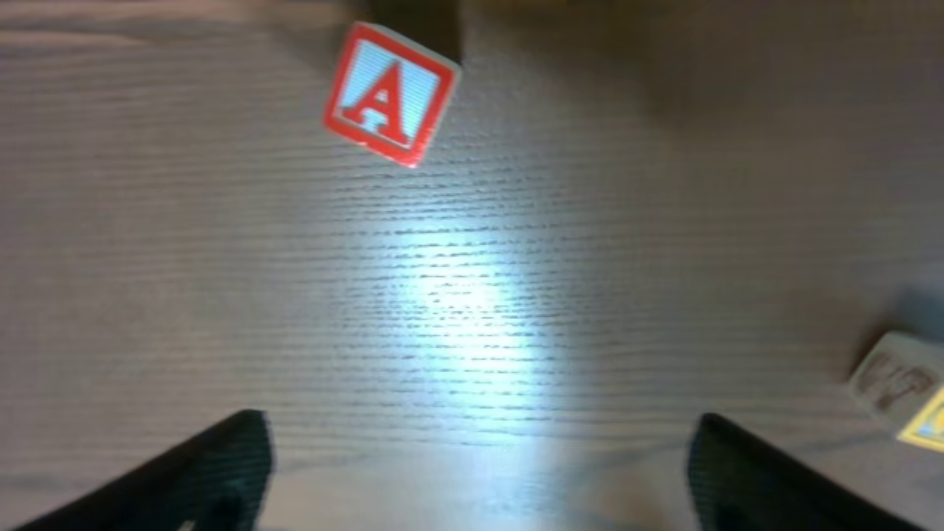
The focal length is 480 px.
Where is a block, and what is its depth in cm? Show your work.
Position in the image: (896, 384)
Edges: (896, 332), (896, 438)
Size in the image = 438 - 332 = 106 px
Actual size ≈ 4.1 cm
Depth = focal length * actual size / size in the image = 480 * 4.1 / 106 = 18.6 cm
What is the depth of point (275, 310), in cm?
19.4
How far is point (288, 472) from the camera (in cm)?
23.3
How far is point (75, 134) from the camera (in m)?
0.167
